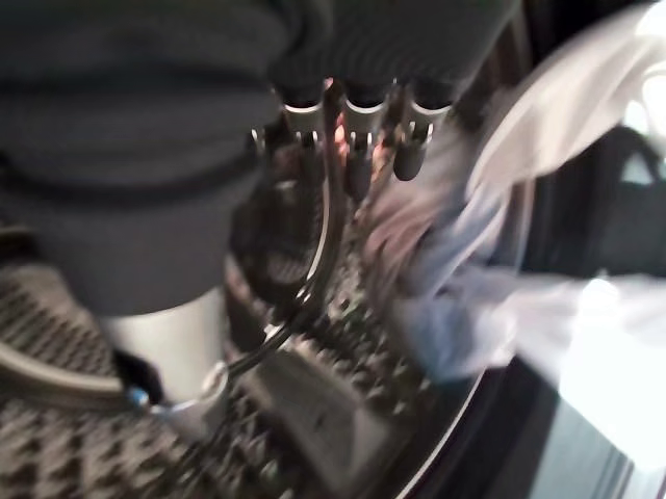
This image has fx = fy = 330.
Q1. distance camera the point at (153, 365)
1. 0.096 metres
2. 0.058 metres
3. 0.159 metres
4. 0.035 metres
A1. 1

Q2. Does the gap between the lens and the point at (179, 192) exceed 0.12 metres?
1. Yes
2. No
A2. 2

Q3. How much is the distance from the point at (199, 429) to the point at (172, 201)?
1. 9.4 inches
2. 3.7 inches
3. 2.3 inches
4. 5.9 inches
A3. 2

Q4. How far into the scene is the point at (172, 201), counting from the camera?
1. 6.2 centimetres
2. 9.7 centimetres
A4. 1

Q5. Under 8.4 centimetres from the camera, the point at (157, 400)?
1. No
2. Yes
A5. 1

